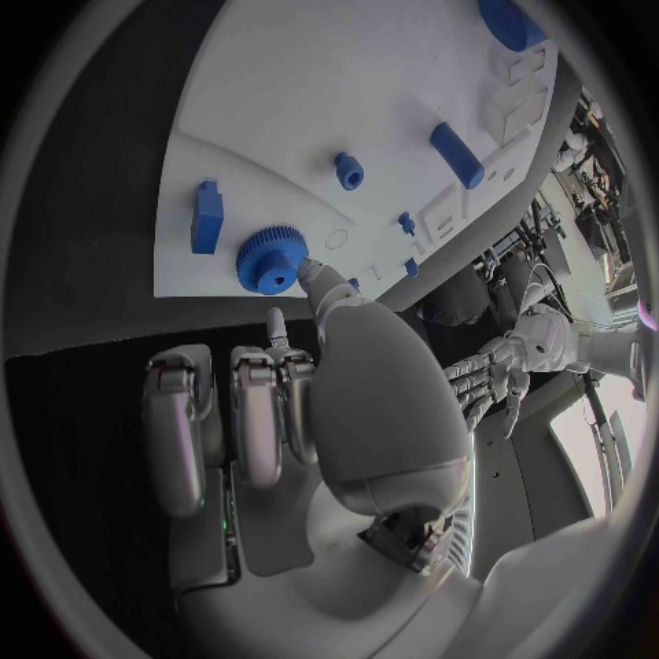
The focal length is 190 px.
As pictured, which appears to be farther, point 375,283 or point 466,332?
point 466,332

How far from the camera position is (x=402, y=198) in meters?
0.14

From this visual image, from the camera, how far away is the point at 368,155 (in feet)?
0.28

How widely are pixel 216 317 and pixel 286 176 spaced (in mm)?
142

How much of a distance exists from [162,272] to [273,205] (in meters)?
0.08

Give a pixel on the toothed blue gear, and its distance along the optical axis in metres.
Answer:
(269,260), 0.122 metres

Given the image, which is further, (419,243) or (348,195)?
(419,243)

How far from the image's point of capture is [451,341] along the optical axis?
6.787 feet

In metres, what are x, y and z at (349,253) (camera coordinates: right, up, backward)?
(0.026, 0.063, -0.184)

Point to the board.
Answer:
(343, 83)

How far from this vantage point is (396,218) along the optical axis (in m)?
0.17

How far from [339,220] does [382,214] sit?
38 millimetres

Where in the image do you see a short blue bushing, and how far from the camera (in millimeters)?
(349,172), 74 millimeters

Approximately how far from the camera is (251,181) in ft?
0.27

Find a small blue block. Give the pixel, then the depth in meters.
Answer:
[207,217], 0.065 meters

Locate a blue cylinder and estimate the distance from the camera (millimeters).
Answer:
(456, 154), 72 millimeters

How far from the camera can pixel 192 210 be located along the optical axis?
0.255ft

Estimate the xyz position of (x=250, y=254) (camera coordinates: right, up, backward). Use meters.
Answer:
(-0.049, 0.040, -0.114)

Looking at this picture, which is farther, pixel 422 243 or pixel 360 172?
pixel 422 243

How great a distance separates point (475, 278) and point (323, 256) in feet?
4.82

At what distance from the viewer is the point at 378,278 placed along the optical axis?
24.7cm

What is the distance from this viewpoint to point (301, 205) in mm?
111
